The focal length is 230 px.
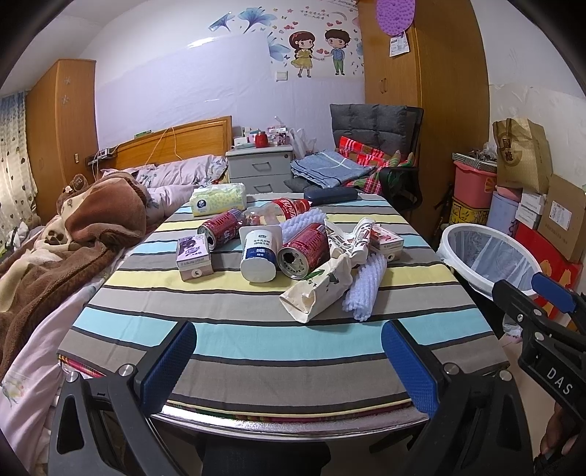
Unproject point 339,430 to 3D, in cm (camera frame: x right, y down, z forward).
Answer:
(3.9, 13.7, 13.5)

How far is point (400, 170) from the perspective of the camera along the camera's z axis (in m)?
0.741

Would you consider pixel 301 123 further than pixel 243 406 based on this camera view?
Yes

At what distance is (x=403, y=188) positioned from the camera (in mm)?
943

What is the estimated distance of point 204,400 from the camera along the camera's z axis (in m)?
0.155

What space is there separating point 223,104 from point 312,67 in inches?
29.42

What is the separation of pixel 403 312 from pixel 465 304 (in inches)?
4.06

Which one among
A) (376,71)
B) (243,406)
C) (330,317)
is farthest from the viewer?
(376,71)

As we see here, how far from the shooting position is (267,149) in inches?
47.15

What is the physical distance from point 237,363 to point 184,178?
1270mm

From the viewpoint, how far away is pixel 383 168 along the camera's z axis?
70.5 centimetres

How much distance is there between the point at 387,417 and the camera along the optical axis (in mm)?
137

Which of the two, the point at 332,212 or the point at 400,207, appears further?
the point at 400,207

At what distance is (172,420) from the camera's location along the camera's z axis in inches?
5.37

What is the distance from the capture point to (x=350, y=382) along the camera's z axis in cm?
17.0

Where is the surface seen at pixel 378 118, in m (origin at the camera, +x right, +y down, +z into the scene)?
(0.382, -0.600, 0.794)

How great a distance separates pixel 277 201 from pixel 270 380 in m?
0.305

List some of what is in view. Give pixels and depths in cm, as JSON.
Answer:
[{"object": "bench", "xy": [278, 351], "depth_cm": 20.4}, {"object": "paper bag", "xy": [318, 289], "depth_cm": 21.7}, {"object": "white bottle", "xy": [258, 254], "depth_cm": 27.3}]
